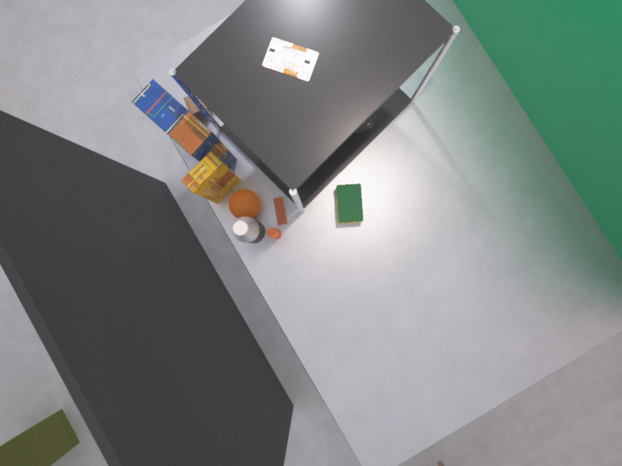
Looking through the camera, the bottle at <249, 230> is about 77 centimetres away.
A string stretched from the sponge at <349, 203> to the block at <280, 210> would measure 17 centimetres.
Measured in 3D, the distance from the bottle at <249, 230> to the box at <180, 124> is 25 centimetres.
